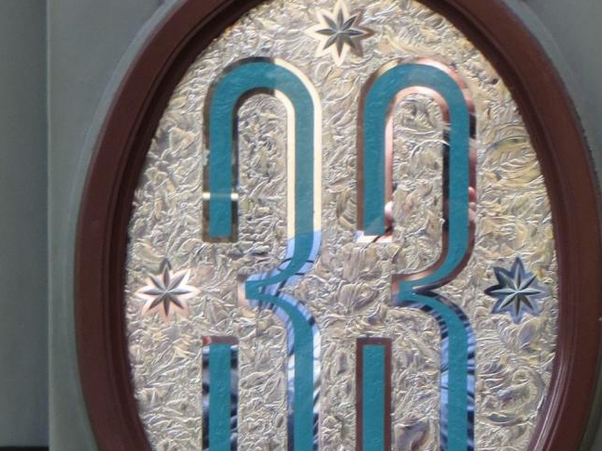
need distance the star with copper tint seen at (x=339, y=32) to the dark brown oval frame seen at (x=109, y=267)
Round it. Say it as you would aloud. Twenty-one centimetres.
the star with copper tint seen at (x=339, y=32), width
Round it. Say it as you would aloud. Four centimetres.
